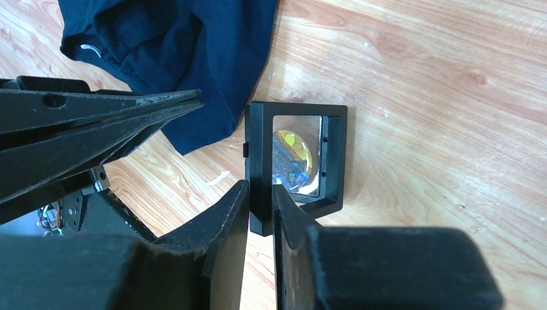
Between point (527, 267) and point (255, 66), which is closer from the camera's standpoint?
point (527, 267)

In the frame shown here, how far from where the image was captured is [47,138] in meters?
0.137

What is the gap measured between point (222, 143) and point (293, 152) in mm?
79

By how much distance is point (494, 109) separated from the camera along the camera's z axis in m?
0.144

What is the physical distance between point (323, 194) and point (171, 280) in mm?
151

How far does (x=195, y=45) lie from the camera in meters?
0.237

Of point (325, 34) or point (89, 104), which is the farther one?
point (325, 34)

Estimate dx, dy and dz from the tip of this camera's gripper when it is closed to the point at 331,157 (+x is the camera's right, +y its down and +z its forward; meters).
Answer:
(0.046, -0.015, 0.033)

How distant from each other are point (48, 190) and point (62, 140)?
35 mm

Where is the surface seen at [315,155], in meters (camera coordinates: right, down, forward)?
(0.030, 0.001, 0.189)

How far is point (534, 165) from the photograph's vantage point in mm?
139

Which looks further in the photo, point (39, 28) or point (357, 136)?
point (39, 28)

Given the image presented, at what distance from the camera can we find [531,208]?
141mm

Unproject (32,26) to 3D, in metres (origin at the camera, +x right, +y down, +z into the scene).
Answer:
(-0.355, -0.189, 0.409)

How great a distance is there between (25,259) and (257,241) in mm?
215

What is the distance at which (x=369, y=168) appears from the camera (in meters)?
0.181

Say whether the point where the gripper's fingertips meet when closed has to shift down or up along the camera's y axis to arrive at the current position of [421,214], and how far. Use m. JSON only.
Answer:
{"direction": "down", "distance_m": 0.019}

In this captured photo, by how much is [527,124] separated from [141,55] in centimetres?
26.1

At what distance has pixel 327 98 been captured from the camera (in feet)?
0.625

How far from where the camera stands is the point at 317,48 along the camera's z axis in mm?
189

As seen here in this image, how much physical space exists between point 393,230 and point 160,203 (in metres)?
0.300

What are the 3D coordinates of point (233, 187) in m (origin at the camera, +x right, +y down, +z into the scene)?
(-0.018, 0.016, 0.131)

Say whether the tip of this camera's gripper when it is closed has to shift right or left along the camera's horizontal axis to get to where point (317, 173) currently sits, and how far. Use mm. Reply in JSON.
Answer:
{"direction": "right", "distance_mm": 38}

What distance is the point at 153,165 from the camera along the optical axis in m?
0.298

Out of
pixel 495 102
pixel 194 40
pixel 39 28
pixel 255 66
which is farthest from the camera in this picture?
pixel 39 28

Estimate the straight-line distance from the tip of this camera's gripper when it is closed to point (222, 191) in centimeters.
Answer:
10.9

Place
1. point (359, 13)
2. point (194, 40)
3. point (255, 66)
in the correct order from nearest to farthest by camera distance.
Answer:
point (359, 13)
point (255, 66)
point (194, 40)
